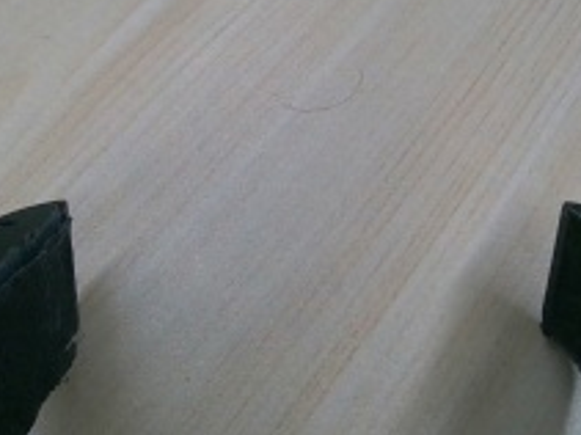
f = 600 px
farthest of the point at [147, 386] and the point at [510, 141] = The point at [510, 141]
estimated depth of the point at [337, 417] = 9.8 cm
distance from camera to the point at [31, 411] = 7.4 cm
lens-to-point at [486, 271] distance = 11.1 cm
